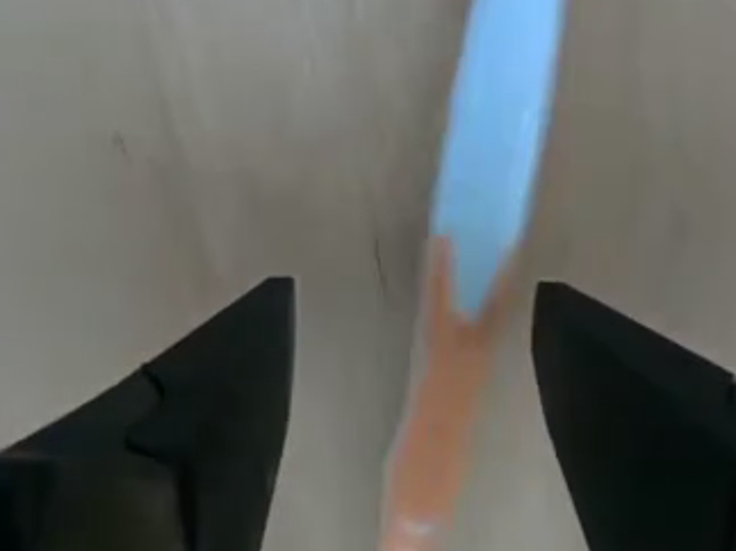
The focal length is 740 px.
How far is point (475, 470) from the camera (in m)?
0.127
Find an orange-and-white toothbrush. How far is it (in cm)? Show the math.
Location: (516, 7)
Opposite edges: (437, 190), (529, 205)
Apparent size = sqrt((529 - 437)^2 + (205 - 190)^2) = 93 px
Real size: about 1.4 cm
Distance from the camera = focal length * real size / apparent size = 740 * 1.4 / 93 = 11.1 cm
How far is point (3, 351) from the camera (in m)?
0.134
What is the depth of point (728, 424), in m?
0.064
